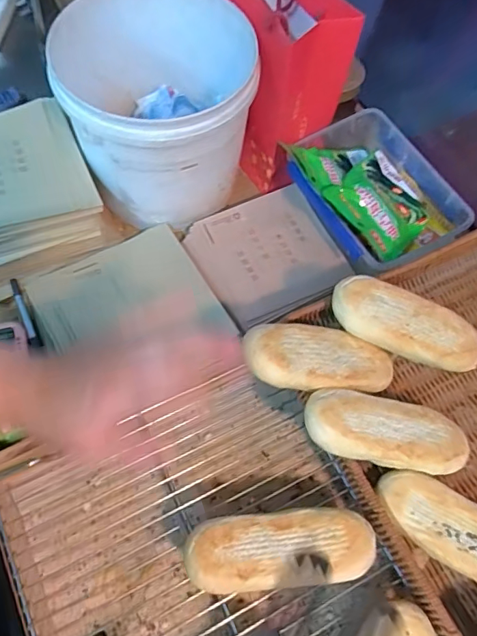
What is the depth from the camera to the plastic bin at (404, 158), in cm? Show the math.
Opposite edges: (331, 124), (424, 255)
True size across the view ~ 19.9 cm
Apparent size = sqrt((424 - 331)**2 + (255 - 124)**2) = 161 px
Focal length ~ 500 px
Distance from the camera = focal length * true size / apparent size = 500 * 19.9 / 161 = 61.8 cm
